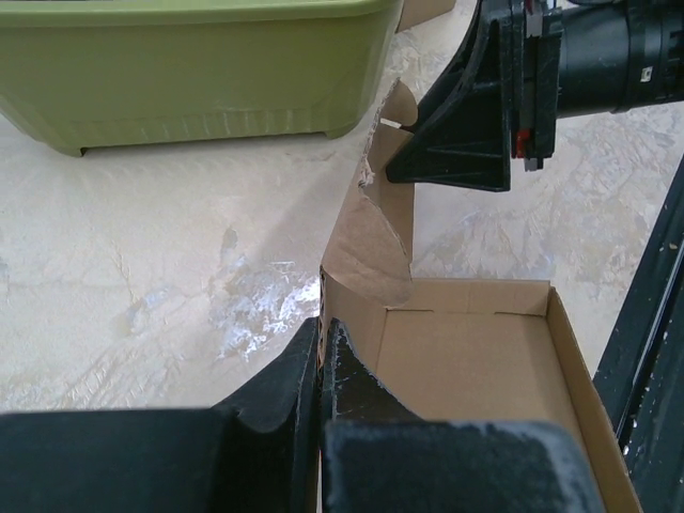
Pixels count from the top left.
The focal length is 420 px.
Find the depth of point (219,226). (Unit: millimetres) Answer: 379 mm
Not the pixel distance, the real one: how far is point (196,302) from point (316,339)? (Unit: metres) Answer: 0.257 m
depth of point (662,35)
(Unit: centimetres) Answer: 19.5 cm
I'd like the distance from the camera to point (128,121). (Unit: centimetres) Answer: 34.6 cm
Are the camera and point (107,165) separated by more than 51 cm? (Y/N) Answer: N
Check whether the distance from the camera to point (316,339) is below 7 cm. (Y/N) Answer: N
